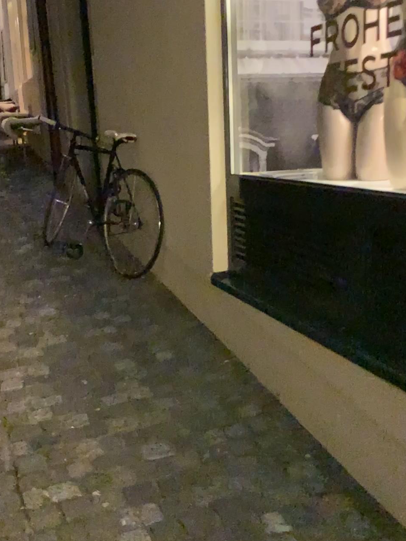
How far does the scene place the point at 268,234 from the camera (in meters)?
2.75

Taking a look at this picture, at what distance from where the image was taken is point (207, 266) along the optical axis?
3.31 meters

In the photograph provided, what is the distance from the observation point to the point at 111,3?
14.9ft

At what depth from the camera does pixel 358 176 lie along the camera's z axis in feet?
8.70

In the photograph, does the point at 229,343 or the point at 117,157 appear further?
the point at 117,157

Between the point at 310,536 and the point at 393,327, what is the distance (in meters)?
0.63

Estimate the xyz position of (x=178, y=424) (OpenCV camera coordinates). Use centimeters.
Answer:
(-9, 56, 251)

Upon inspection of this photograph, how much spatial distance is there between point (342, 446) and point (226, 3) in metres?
1.90

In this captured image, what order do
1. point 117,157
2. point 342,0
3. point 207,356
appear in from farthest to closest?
point 117,157
point 207,356
point 342,0

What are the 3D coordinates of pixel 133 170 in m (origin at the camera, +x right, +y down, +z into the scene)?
(-0.44, -0.64, 4.35)

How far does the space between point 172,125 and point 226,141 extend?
1.86ft

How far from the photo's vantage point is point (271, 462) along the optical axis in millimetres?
2243

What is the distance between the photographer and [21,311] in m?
3.67

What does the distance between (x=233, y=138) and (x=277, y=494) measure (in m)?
1.60

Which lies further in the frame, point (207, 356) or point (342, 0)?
point (207, 356)

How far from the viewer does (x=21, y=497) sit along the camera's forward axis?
2110 millimetres

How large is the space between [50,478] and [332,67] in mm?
1789

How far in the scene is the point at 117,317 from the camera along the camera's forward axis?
3.56 metres

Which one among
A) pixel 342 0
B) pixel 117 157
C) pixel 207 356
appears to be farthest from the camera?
pixel 117 157

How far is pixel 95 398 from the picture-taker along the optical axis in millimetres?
2716

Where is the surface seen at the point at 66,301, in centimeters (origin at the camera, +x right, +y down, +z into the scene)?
(-76, 18, 381)

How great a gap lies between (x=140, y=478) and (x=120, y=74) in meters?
3.01

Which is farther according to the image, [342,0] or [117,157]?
[117,157]
